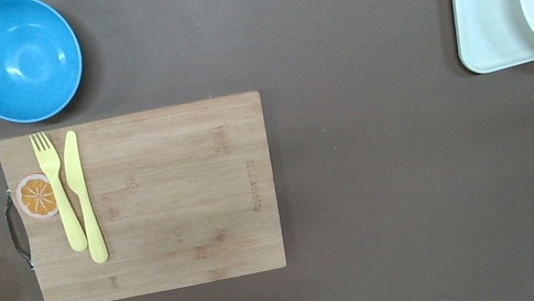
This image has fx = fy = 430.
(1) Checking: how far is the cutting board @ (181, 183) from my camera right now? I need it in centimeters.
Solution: 54 centimeters
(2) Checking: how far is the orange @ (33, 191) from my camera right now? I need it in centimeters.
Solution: 53 centimeters
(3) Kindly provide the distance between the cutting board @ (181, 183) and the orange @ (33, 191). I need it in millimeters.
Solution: 184 millimeters
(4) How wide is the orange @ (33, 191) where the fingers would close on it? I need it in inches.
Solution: 2 inches
